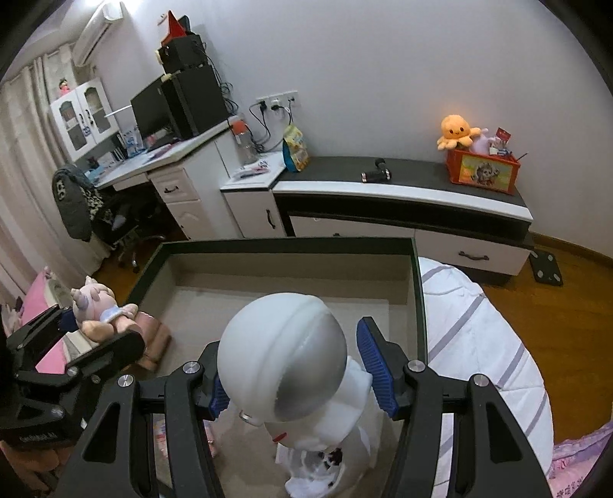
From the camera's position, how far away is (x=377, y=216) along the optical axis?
0.913 metres

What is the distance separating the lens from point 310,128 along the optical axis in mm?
1086

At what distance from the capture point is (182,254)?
0.258 metres

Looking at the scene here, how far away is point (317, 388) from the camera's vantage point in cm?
7.3

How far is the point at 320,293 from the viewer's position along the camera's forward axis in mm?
224

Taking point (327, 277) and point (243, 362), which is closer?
point (243, 362)

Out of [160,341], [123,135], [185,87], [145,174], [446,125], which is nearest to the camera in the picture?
[160,341]

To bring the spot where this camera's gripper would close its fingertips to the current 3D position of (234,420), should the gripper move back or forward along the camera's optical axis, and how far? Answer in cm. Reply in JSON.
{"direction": "forward", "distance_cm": 2.6}

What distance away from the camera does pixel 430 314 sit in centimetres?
18.2

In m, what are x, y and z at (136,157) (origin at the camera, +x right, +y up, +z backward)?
(-1.295, 0.826, -1.381)

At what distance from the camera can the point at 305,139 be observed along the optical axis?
1.143 meters

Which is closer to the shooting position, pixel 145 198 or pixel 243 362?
pixel 243 362

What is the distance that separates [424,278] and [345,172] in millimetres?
905

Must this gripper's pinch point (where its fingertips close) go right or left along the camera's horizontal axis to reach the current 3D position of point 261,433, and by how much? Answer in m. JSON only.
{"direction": "left", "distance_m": 0.032}

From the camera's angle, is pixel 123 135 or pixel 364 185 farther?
pixel 123 135

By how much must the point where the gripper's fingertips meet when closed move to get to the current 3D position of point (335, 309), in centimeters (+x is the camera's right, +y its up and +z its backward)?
(2.8, -0.6, -7.9)

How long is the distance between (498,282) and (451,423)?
1.126 metres

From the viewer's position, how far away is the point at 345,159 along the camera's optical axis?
3.616 feet

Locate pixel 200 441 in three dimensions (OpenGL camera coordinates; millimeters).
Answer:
(-27, -47, -44)

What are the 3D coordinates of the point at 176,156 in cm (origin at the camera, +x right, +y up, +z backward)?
(-54.0, 46.0, -84.3)

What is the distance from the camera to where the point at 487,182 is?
0.725m

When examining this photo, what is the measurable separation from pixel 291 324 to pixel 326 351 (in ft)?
0.054

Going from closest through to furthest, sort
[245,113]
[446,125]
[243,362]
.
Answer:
[243,362] < [446,125] < [245,113]

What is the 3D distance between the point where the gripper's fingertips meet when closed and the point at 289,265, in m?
0.105

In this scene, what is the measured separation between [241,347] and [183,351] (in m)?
0.183

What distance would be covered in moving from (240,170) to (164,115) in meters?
0.708

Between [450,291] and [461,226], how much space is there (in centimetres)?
78.3
